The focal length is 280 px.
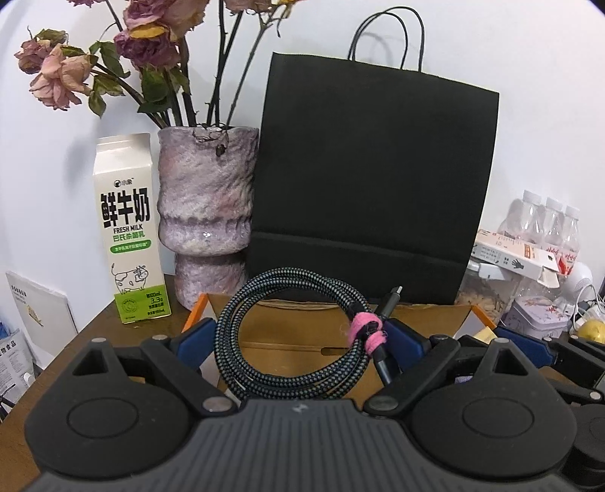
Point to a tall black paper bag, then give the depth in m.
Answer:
(371, 182), 0.277 m

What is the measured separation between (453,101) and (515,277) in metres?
0.226

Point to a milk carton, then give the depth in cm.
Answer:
(129, 231), 27.9 cm

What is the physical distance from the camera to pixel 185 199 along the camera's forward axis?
0.931ft

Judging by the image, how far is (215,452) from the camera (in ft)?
0.138

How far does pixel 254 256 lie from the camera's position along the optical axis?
1.047ft

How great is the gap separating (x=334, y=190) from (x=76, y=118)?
52.7 centimetres

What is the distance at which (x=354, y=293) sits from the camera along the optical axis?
6.11 inches

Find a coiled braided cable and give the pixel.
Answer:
(291,337)

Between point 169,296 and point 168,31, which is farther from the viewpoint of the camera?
point 169,296

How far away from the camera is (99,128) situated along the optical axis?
1.258ft

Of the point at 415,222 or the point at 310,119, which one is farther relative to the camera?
the point at 415,222

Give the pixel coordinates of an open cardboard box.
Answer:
(340, 326)

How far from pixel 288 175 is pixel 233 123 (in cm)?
16.4

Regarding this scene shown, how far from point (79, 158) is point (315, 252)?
50.1 centimetres

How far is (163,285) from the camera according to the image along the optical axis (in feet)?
1.070

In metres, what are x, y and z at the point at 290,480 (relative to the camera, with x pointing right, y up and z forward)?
(-0.002, -0.039, 0.037)

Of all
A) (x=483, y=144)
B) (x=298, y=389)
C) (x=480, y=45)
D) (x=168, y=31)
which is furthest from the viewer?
(x=480, y=45)

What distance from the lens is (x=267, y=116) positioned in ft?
0.865

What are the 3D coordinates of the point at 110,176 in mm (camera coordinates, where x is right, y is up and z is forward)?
(-205, 81, 246)

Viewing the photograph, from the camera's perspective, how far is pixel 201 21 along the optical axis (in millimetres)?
184

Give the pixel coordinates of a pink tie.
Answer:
(365,329)
